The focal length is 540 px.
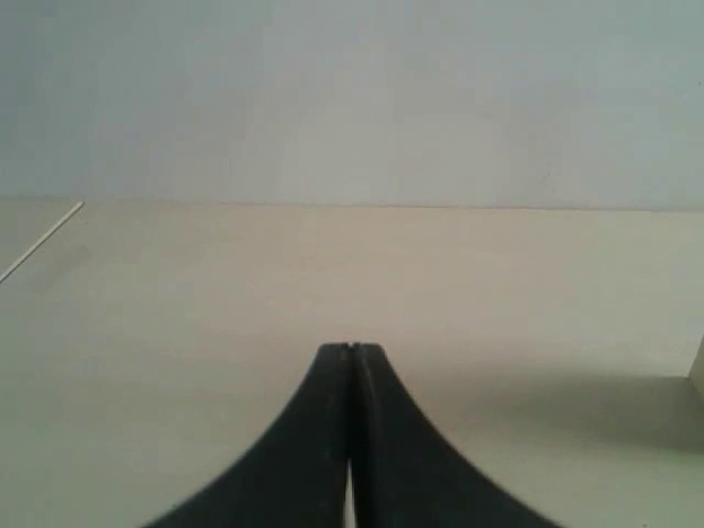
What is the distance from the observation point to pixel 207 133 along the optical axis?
664mm

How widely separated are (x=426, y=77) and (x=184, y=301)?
35.9cm

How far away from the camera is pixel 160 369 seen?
44.8 centimetres

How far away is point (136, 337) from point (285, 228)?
0.233m

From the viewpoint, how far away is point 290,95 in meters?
0.633

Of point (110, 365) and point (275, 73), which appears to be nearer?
point (110, 365)

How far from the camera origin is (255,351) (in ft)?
1.530

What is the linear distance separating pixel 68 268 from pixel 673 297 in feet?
2.030

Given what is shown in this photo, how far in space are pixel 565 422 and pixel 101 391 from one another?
353 millimetres

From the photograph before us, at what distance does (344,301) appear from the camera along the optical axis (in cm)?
52.8

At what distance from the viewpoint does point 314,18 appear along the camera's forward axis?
58.6cm

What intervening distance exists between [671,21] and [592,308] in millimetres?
317

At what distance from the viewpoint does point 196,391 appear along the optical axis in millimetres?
427

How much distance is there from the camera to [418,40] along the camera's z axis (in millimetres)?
594

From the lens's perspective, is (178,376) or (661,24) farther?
(661,24)

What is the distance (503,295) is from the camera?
0.540 metres

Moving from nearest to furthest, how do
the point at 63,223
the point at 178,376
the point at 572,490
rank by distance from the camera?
1. the point at 572,490
2. the point at 178,376
3. the point at 63,223

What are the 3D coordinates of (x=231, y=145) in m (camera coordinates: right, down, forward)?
(-0.147, -0.116, 0.672)

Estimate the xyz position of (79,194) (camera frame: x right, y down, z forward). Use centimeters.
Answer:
(-35.6, -6.0, 72.0)

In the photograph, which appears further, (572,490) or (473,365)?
(473,365)

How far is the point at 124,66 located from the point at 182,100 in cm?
7.0

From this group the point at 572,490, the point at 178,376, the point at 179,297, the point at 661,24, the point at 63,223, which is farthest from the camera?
the point at 63,223

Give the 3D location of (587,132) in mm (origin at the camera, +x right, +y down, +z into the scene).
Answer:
(281, -126, 643)
